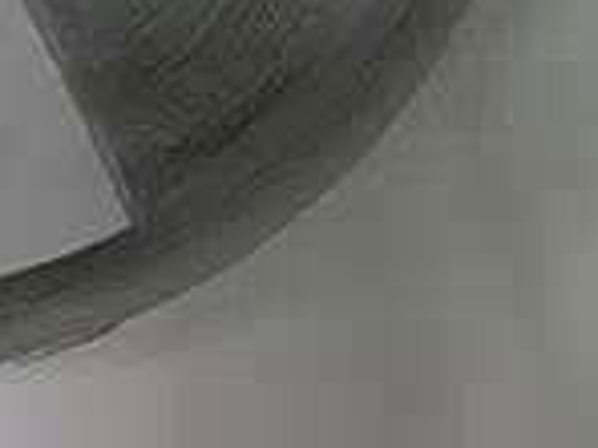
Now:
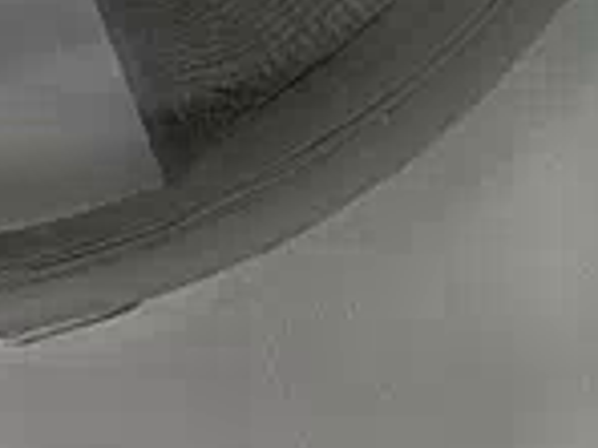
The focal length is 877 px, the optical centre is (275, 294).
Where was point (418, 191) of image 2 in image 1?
[341, 216]
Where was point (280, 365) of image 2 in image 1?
[237, 368]
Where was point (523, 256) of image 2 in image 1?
[432, 264]
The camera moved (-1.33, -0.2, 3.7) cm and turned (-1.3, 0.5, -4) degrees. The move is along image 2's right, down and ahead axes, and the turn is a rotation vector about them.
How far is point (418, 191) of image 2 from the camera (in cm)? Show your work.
In image 1: (341, 216)
Lens distortion: small
With the camera's turn undone = (341, 216) rotated by (1.3, -0.5, 4) degrees = (339, 201)
Shift in x = 339 - 418 = -79 px
Pixels from centre = 339 - 275 = 64 px
Depth = (focal length · move right - pixels from centre · move ahead) / shift = (877 · (-1.33) - 64 · 3.7) / (-79) = (-1166.41 - 236.8) / (-79) = -1403.21 / (-79) = 17.8 cm
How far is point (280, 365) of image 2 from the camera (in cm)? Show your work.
In image 1: (237, 368)
Lens distortion: small
With the camera's turn undone = (237, 368) rotated by (1.3, -0.5, 4) degrees = (225, 345)
Shift in x = 225 - 280 = -55 px
Pixels from centre = 225 - 275 = -50 px
Depth = (focal length · move right - pixels from centre · move ahead) / shift = (877 · (-1.33) - (-50) · 3.7) / (-55) = (-1166.41 - (-185)) / (-55) = -981.41 / (-55) = 17.8 cm
